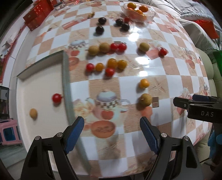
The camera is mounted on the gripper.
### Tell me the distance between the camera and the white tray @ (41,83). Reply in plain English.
That's 176 mm.

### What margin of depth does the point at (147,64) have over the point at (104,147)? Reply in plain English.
Looks like 31 mm.

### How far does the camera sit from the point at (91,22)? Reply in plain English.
Close to 216 mm.

